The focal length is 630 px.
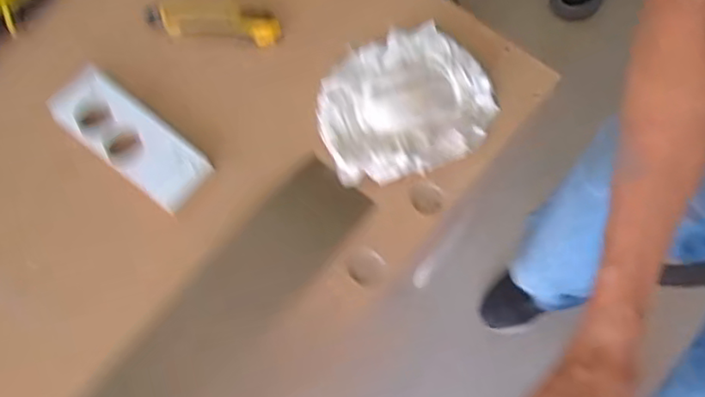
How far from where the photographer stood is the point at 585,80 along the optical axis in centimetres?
127.9

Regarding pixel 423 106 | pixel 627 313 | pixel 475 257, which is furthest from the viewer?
pixel 475 257

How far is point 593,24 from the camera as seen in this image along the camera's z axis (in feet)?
4.91

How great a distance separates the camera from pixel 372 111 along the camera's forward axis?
0.67 m

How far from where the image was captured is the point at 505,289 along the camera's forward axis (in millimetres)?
1200

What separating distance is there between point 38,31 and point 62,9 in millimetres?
39

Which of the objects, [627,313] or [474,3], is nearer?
[627,313]

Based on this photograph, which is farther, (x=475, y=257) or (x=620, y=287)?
(x=475, y=257)

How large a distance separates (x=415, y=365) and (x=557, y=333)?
0.28 meters

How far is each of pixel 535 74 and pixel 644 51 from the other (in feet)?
1.05

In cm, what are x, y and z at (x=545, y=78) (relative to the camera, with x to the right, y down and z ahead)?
(21.4, -13.3, 69.9)

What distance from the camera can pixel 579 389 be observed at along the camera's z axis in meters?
0.38

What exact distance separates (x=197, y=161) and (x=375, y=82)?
206 millimetres

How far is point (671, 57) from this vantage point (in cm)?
38.0

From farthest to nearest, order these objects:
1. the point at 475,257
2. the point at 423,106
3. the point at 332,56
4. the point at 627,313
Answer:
the point at 475,257 > the point at 332,56 > the point at 423,106 > the point at 627,313

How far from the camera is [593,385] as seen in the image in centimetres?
37.9

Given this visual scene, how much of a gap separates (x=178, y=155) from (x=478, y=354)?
0.80 meters

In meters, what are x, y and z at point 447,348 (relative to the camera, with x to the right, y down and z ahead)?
(0.185, 0.292, 1.228)

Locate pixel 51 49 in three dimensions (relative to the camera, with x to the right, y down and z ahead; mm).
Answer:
(-361, -179, 754)

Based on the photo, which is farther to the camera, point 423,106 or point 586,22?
point 586,22

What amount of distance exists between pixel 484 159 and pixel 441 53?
0.13m

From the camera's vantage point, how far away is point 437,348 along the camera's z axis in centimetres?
122.6

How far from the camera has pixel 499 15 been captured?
1.55 metres
